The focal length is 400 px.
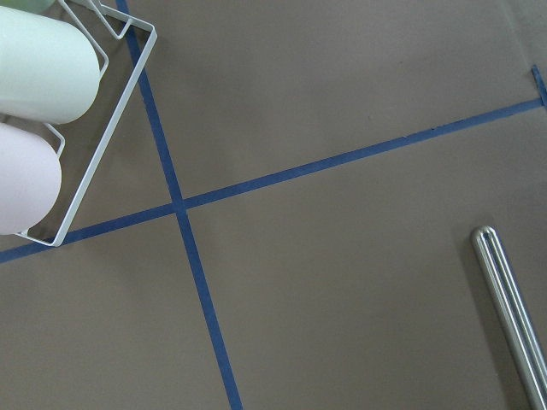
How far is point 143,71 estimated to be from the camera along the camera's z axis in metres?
0.386

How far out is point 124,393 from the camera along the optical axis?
34.4 cm

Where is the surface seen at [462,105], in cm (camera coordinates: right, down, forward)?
(19.6, -10.6, 41.2)

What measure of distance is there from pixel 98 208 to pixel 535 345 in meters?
0.426

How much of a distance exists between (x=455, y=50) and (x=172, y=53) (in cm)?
29.5

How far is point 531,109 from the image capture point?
419mm

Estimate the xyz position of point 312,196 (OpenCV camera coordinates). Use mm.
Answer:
(37, -10, 384)

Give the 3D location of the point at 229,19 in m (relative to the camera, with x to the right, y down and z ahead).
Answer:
(-0.045, -0.191, 0.403)

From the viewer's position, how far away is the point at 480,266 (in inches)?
15.20

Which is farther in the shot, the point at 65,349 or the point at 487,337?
the point at 487,337

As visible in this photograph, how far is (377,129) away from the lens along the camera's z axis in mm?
400

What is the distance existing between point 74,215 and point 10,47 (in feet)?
0.550

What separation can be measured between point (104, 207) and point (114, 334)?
11.3cm

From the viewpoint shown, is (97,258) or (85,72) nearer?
(85,72)

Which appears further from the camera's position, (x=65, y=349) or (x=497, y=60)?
(x=497, y=60)

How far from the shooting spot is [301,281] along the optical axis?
0.372 metres

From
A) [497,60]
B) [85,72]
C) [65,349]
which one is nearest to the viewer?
[85,72]

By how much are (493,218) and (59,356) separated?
16.77 inches

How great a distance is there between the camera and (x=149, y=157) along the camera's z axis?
1.231 ft

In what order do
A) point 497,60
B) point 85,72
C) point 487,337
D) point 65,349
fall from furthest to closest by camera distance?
point 497,60 → point 487,337 → point 65,349 → point 85,72

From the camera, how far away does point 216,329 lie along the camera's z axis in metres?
0.359

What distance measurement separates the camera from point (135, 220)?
0.366 m

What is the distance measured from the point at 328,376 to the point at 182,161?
0.788 ft
